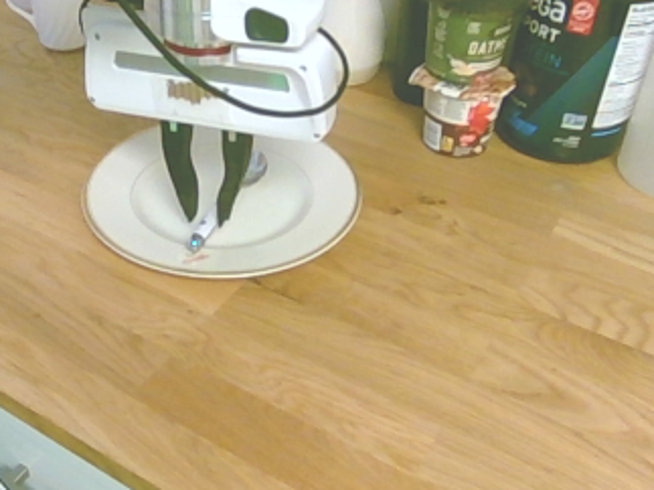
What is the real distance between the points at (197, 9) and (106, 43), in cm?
10.0
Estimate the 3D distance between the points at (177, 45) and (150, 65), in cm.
4.1
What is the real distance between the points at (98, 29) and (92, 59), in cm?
2.7
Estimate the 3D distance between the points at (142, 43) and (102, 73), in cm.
4.7
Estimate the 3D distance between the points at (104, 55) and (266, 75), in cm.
13.0
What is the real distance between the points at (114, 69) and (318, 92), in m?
0.16
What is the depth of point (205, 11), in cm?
54.1
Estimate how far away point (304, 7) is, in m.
0.55
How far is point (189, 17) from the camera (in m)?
0.55
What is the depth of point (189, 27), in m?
0.55
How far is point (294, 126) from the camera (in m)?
0.59
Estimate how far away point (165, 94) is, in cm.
61.7
